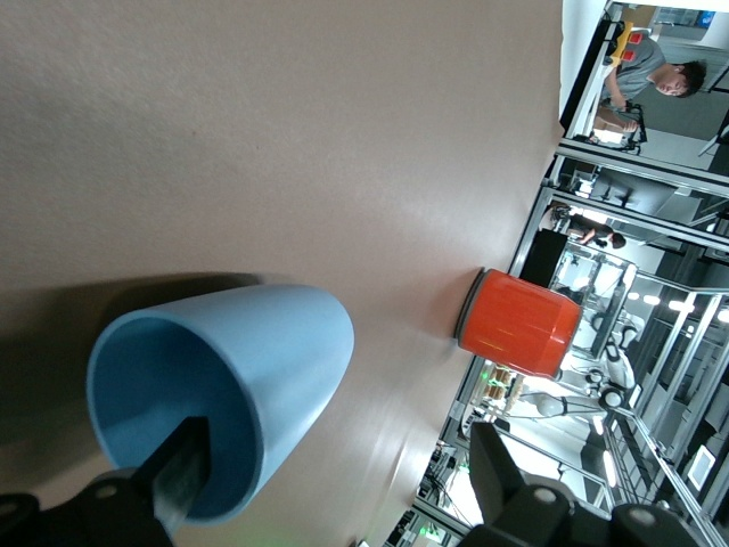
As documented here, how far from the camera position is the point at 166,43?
0.473 feet

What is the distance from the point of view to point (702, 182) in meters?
1.059

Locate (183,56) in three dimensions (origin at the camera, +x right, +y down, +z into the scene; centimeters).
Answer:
(-6.3, -7.7, 15.1)

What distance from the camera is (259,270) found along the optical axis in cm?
23.4

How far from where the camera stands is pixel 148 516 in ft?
0.306

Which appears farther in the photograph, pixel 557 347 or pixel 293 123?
pixel 557 347

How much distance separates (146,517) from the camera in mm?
93

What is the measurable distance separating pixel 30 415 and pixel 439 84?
34.1 cm

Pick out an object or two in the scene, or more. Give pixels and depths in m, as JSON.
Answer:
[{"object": "cup", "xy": [228, 365], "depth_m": 0.139}, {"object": "can", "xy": [518, 324], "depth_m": 0.813}]

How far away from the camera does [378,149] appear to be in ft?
1.008

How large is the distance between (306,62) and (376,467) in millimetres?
631

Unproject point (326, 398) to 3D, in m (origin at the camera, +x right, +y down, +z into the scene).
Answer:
(-0.019, 0.054, 0.200)

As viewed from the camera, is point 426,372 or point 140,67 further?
point 426,372

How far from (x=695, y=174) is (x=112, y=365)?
1296mm

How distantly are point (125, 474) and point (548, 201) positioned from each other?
1.888 m

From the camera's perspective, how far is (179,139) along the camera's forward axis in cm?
16.1

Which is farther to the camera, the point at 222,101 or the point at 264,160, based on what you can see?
the point at 264,160

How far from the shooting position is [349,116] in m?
0.257
